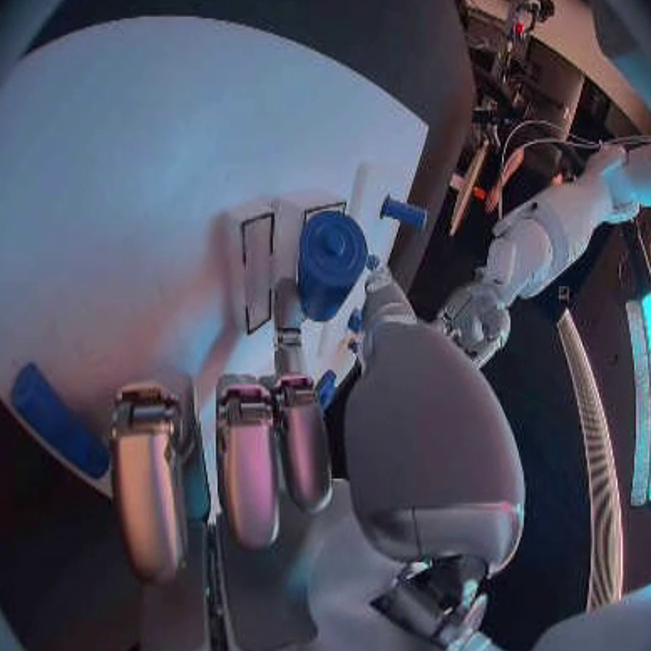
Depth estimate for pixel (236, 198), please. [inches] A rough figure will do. 4 in
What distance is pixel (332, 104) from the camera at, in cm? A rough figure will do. 11 cm
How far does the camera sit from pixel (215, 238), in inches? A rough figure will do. 4 in
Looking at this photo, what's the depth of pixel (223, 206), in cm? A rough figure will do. 9 cm
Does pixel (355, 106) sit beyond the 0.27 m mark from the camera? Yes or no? no
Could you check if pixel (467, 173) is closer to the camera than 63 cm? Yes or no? no
